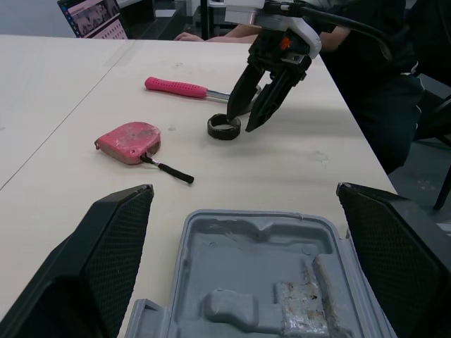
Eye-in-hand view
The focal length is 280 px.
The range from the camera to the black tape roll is 33.9 cm.
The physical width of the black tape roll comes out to 4.1 cm.
